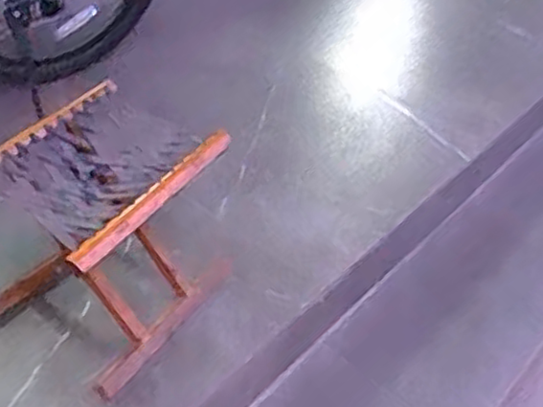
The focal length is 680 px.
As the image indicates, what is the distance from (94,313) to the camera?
1056 millimetres

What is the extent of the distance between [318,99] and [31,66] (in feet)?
2.117

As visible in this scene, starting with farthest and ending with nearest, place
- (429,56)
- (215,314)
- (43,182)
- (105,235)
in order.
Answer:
1. (429,56)
2. (215,314)
3. (43,182)
4. (105,235)

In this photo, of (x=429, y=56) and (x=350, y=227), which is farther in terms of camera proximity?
(x=429, y=56)

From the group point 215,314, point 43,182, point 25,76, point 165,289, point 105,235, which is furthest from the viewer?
point 25,76

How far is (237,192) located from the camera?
4.351 ft

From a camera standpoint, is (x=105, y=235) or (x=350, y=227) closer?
(x=105, y=235)

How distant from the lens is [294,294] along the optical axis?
3.701ft

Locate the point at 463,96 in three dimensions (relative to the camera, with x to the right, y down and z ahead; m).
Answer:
(0.487, -0.272, 1.732)

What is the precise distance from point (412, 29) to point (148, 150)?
1424 millimetres

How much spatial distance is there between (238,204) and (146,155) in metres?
0.388

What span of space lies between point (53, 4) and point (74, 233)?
2.791ft

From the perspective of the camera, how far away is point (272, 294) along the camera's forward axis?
1.118m

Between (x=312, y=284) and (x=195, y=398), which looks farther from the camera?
(x=312, y=284)

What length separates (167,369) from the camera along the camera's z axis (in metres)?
0.992

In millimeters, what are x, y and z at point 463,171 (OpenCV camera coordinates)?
(405, -67, 1441)

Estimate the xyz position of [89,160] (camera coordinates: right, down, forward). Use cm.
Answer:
(-25.5, -6.0, 94.5)

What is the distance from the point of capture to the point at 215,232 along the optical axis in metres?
1.228

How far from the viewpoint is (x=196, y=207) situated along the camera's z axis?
125.9 centimetres

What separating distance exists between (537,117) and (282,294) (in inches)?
31.14

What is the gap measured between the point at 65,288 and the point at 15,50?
565 millimetres

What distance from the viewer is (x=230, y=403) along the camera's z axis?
99.0 cm

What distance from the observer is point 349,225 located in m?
1.282
